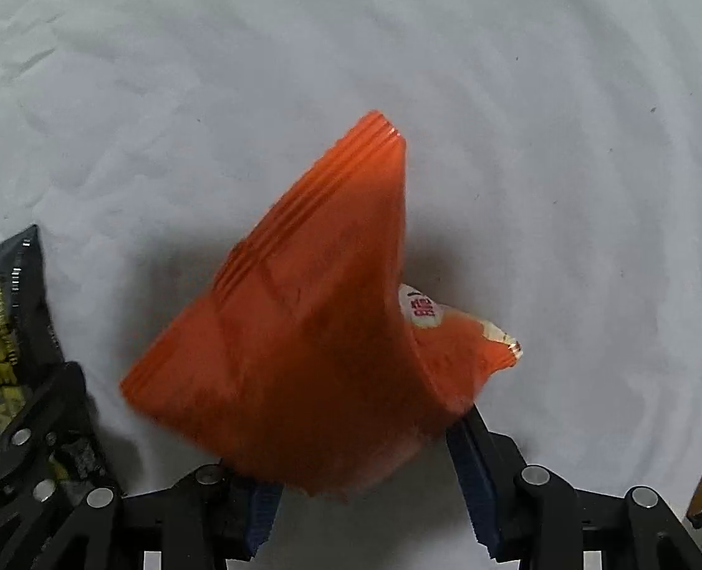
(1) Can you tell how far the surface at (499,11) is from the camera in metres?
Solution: 0.089
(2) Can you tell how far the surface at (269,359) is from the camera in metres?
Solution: 0.065
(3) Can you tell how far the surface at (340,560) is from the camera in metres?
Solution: 0.131
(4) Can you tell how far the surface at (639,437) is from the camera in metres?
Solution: 0.115
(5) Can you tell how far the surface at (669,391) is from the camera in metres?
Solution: 0.111
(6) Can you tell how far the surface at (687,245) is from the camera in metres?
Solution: 0.100
